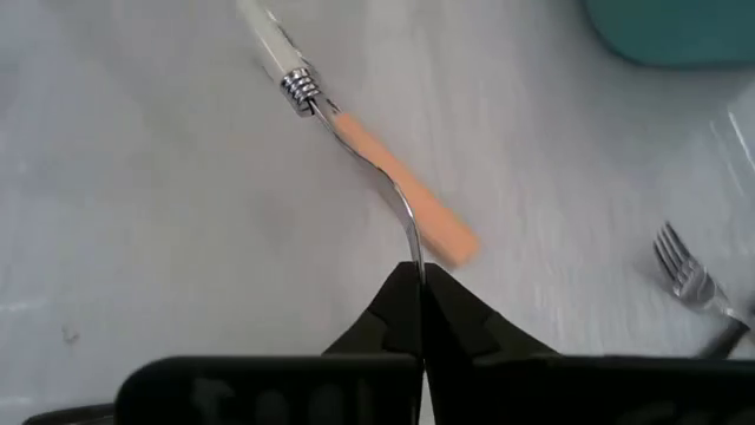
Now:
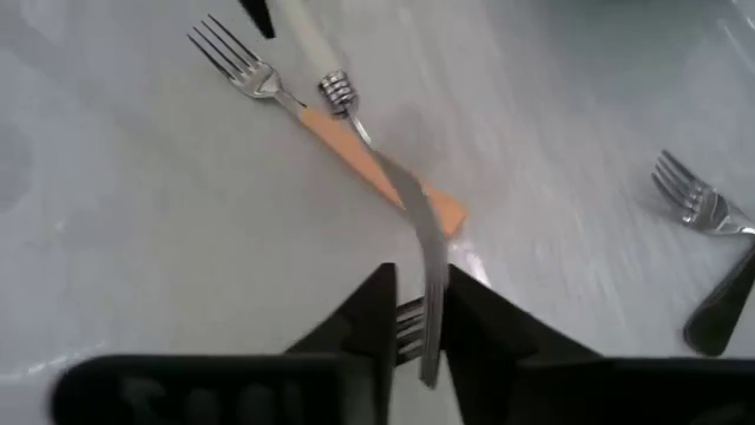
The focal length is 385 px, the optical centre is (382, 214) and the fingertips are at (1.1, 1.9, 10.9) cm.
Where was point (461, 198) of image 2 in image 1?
[475, 229]
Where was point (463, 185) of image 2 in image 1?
[478, 217]
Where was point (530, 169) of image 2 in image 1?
[540, 217]
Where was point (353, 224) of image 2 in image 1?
[365, 235]
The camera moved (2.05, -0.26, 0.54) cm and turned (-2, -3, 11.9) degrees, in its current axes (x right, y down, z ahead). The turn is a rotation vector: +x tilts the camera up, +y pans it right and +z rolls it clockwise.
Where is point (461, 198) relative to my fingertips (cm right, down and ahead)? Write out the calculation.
Same point in image 1: (475, 229)
Lens distortion: small
With the camera's turn undone = (475, 229) rotated by (2, 3, -11.9) degrees = (496, 194)
Disparity in x = 496 − 461 = 35 px
Pixels from centre = 496 − 382 = 114 px
Depth = (focal length × move right − pixels from centre × move ahead) ÷ disparity = (385 × 2.05 − 114 × 0.54) ÷ 35 = (789.25 − 61.56) ÷ 35 = 727.69 ÷ 35 = 20.8 cm
Right of the camera = (x − centre x) × depth ÷ focal length = (461 − 382) × 20.8 ÷ 385 = 4.3 cm
Down from the camera = (y − centre y) × depth ÷ focal length = (198 − 214) × 20.8 ÷ 385 = -0.9 cm
Offset = (right, down, depth) − fingertips = (4.3, -0.9, 20.8) − (1.1, 1.9, 10.9) = (3.2, -2.8, 9.9) cm
Between the fingers? no
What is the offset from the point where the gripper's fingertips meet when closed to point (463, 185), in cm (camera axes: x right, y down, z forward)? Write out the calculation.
Same point in image 1: (478, 217)
Lens distortion: small
With the camera's turn undone = (478, 217) rotated by (2, 3, -11.9) degrees = (497, 181)
Disparity in x = 497 − 463 = 34 px
Pixels from centre = 497 − 382 = 115 px
Depth = (focal length × move right − pixels from centre × move ahead) ÷ disparity = (385 × 2.05 − 115 × 0.54) ÷ 34 = (789.25 − 62.1) ÷ 34 = 727.15 ÷ 34 = 21.4 cm
Right of the camera = (x − centre x) × depth ÷ focal length = (463 − 382) × 21.4 ÷ 385 = 4.5 cm
Down from the camera = (y − centre y) × depth ÷ focal length = (185 − 214) × 21.4 ÷ 385 = -1.6 cm
Offset = (right, down, depth) − fingertips = (4.5, -1.6, 21.4) − (1.1, 1.9, 10.9) = (3.4, -3.5, 10.5) cm
Between the fingers? no
